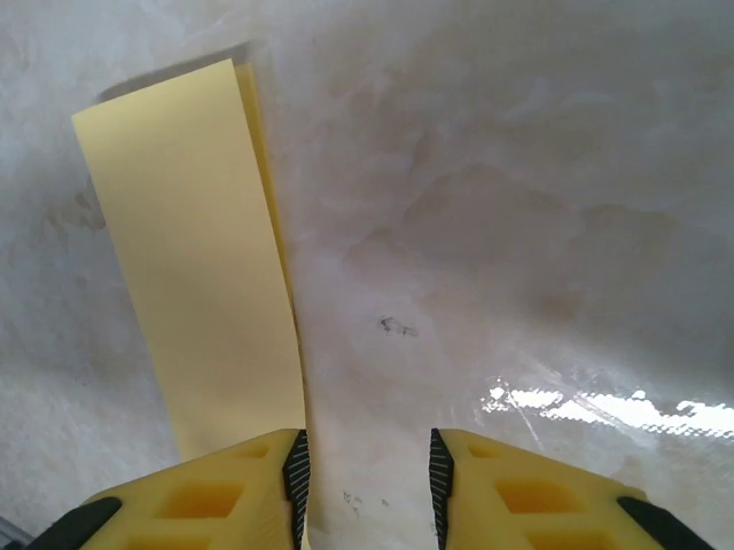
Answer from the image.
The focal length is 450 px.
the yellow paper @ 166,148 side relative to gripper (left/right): left
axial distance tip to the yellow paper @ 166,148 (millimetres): 114
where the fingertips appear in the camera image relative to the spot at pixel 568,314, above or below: below
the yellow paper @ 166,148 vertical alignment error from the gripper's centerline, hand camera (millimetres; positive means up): +42
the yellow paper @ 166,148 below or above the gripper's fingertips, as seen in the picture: above
